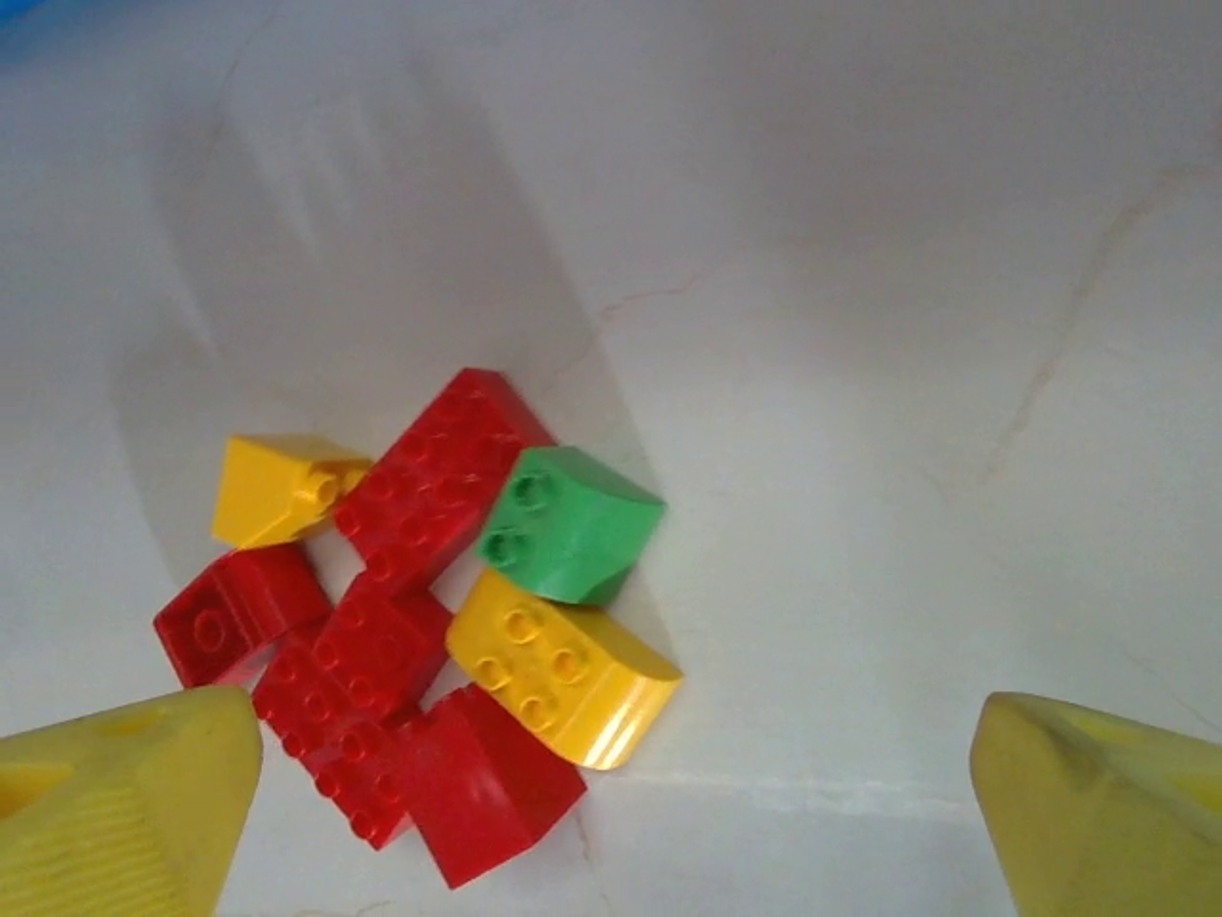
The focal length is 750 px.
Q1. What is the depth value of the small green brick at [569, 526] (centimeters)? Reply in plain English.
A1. The small green brick at [569, 526] is at a depth of 18.3 centimeters.

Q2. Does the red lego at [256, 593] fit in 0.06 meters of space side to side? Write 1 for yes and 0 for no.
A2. 1

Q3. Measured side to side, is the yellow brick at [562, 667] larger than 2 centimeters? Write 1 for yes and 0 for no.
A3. 1

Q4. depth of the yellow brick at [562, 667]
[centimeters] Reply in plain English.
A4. Along the camera's viewing axis, the yellow brick at [562, 667] is 19.1 centimeters out.

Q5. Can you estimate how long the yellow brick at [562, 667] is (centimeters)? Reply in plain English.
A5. From one end to the other, the yellow brick at [562, 667] is roughly 5.9 centimeters.

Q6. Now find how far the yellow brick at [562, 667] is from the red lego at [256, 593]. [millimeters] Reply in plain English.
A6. As the crow flies, the red lego at [256, 593] to the yellow brick at [562, 667] is 105 millimeters.

